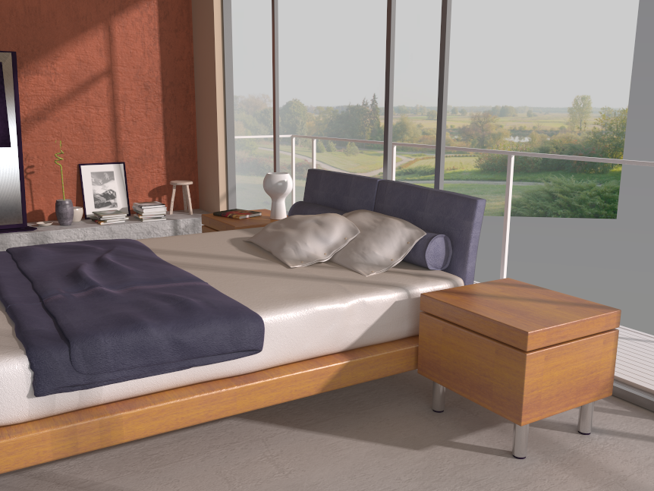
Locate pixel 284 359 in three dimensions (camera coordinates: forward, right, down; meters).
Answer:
(2.84, -0.18, 0.48)

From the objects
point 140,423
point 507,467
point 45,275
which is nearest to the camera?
point 140,423

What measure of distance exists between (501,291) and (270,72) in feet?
70.2

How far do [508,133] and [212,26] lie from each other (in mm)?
17732

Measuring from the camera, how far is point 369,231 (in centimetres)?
362

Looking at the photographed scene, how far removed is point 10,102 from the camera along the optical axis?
233 inches

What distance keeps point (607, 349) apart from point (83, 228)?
16.2 ft

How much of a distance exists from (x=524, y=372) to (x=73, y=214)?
16.6 feet

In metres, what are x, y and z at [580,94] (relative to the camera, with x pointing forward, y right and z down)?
(22.26, 8.26, -4.93)

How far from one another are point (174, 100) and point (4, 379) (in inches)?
208

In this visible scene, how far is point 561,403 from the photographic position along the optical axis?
2.73m

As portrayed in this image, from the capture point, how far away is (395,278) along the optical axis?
3.28 m

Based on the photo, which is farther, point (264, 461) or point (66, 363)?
point (264, 461)

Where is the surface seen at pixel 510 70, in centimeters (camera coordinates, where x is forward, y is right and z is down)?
(2238, 605, -576)

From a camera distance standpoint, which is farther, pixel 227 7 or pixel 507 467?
pixel 227 7

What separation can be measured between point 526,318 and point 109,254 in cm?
217

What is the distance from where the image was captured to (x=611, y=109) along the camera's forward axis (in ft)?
72.9

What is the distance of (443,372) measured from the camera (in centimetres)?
298

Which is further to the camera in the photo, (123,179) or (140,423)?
(123,179)

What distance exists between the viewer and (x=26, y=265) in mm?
3401

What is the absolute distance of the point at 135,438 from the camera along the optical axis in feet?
8.10

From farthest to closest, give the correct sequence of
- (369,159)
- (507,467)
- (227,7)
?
(369,159)
(227,7)
(507,467)

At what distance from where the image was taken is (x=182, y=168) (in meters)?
7.31
